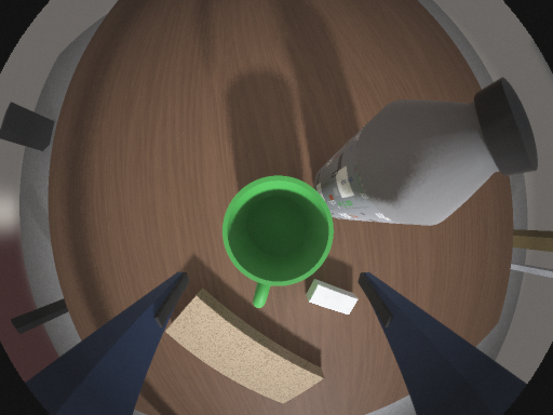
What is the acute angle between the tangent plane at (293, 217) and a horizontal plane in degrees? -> About 0 degrees.
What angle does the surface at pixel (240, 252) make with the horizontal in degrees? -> About 87 degrees.
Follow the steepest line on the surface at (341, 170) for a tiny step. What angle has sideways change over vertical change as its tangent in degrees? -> About 0 degrees.
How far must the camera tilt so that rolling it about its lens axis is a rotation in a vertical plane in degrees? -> About 88 degrees.
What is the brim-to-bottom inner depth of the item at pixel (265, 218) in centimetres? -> About 7cm.
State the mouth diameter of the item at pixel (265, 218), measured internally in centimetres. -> About 7cm.
